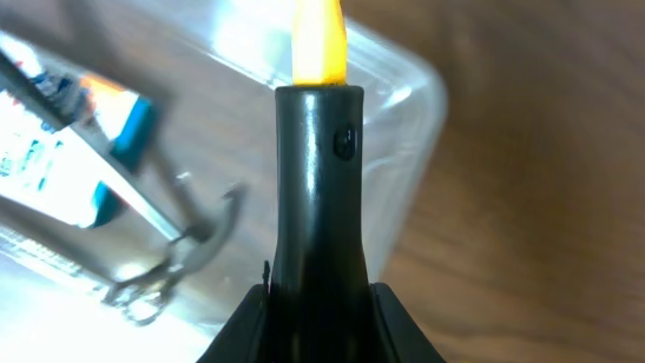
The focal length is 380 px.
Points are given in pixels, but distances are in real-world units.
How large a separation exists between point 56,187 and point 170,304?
92 mm

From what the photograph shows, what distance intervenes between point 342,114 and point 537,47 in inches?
9.46

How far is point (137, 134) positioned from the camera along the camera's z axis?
0.210 metres

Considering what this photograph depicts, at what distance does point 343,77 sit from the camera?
83mm

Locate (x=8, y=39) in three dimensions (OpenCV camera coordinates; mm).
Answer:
(-186, -84, 220)

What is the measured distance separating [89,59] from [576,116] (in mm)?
314

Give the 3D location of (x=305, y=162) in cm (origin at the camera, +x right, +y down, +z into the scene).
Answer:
(-0.3, -0.4, 7.5)

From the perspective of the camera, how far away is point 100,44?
8.90 inches

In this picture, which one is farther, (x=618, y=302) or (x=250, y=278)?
(x=618, y=302)

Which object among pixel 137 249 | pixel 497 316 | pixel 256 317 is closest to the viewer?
pixel 256 317

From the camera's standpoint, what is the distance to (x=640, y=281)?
262 millimetres

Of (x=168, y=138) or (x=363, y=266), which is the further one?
(x=168, y=138)

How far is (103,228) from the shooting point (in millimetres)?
227

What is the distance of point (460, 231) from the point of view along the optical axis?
0.818ft

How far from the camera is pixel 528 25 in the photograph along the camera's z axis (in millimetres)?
254

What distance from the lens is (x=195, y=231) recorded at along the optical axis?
232 mm

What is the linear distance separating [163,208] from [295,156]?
0.180 meters

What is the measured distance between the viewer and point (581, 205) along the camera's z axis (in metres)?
0.258

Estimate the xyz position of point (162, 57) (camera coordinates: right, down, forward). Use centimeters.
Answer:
(-9.8, -7.6, 23.0)

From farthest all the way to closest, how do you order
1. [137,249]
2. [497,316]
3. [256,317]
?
[497,316], [137,249], [256,317]

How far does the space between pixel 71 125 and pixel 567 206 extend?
301mm

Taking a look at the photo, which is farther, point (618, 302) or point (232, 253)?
point (618, 302)

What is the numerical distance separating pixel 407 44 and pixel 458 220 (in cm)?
11.9
